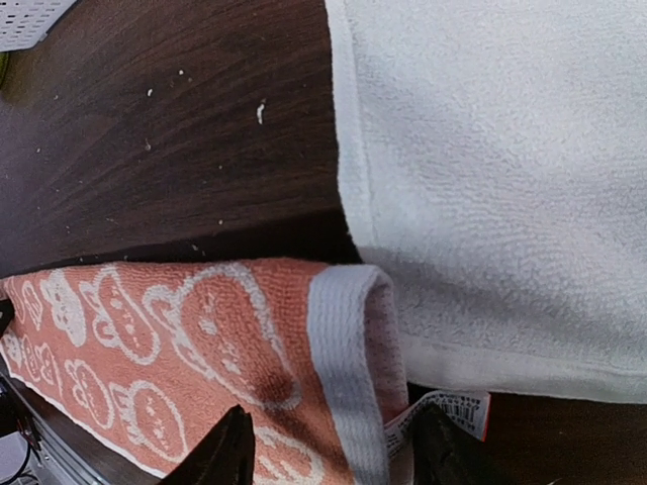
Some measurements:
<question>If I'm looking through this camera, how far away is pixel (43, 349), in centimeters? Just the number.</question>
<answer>20.9</answer>
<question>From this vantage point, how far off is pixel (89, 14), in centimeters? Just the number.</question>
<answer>15.8</answer>
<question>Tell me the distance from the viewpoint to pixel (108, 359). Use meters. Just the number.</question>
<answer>0.157</answer>
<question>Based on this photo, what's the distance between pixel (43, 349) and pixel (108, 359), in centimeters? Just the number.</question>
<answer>13.1</answer>
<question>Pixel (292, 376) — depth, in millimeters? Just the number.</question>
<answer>94</answer>
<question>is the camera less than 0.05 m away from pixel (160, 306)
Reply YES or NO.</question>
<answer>NO</answer>
